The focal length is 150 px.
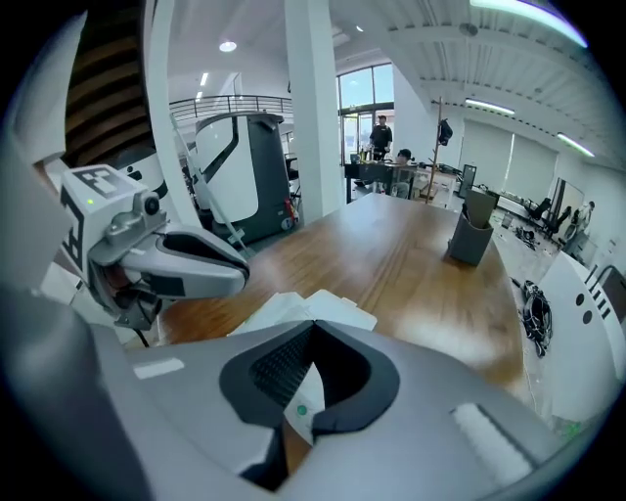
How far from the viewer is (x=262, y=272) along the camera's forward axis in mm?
303

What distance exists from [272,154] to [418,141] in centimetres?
538.2

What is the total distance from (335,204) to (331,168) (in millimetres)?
279

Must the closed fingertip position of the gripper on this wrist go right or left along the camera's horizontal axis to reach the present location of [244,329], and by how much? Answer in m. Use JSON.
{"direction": "left", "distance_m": 0.101}

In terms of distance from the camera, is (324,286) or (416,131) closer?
(324,286)

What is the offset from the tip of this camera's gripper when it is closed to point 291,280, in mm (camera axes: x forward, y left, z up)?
(174, 39, -8)

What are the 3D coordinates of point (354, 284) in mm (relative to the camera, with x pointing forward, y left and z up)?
(263, -72, -65)

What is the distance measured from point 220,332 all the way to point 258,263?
16.9 cm

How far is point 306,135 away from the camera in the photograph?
2.706 feet

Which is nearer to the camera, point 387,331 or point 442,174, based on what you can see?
point 387,331

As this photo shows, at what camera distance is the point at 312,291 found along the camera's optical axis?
0.844ft

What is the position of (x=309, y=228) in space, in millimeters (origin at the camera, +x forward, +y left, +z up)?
(452, 18, 63)

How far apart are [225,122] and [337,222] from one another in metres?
1.08

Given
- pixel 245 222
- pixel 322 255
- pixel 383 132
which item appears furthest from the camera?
pixel 383 132

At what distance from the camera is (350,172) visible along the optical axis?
1.32 meters

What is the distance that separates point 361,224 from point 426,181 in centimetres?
544.7

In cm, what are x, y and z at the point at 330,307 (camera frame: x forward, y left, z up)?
(22.2, -2.3, -9.3)

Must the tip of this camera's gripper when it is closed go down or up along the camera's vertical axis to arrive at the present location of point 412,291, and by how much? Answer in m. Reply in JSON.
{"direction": "down", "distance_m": 0.024}

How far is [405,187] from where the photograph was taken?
5.627ft

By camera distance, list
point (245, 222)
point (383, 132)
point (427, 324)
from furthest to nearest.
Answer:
point (383, 132) → point (245, 222) → point (427, 324)

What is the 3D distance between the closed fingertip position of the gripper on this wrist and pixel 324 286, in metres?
0.16

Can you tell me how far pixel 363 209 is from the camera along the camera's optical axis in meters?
0.56

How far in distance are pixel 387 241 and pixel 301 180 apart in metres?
0.91

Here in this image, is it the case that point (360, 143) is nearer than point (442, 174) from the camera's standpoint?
No

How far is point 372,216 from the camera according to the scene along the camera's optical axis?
50.1 cm

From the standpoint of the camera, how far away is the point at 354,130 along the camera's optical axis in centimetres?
523.0

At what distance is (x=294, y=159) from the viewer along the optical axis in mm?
1604
